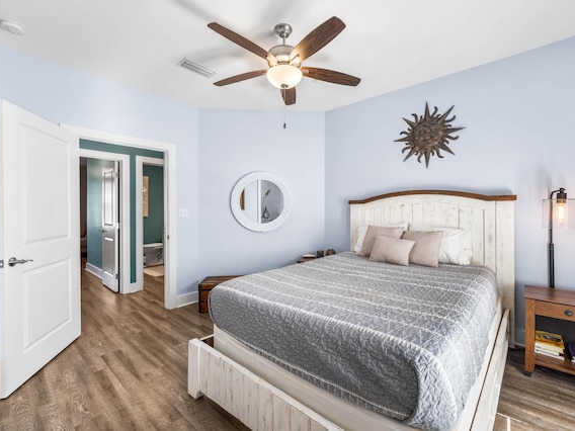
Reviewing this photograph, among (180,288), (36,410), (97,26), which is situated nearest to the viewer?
(36,410)

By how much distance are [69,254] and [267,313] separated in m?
2.23

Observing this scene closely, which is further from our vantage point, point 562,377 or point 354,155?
point 354,155

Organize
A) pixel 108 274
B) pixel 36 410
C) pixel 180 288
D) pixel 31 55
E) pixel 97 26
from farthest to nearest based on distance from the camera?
pixel 108 274
pixel 180 288
pixel 31 55
pixel 97 26
pixel 36 410

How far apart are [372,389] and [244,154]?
339 cm

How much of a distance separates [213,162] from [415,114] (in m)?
2.60

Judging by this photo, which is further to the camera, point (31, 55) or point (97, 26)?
point (31, 55)

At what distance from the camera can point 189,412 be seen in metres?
1.84

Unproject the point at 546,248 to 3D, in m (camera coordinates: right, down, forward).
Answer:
(2.26, 0.29, 2.44)

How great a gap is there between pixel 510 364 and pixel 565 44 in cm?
270

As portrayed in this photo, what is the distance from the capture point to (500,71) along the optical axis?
2665 mm

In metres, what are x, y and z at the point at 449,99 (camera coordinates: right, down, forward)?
(1.71, -1.22, 2.99)

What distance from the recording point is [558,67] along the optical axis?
2.37 metres

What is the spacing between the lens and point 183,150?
12.5 feet

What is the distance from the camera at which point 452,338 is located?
1.21m

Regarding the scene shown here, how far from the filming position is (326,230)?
424 cm

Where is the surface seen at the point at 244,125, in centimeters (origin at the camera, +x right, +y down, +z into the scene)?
(-59, -123, 404)

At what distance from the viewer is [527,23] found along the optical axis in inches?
83.6

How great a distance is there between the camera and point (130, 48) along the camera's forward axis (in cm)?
253

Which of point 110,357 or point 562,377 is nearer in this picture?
point 562,377

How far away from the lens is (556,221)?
2230mm

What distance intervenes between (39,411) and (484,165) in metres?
3.99

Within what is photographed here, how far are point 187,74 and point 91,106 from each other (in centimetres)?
102
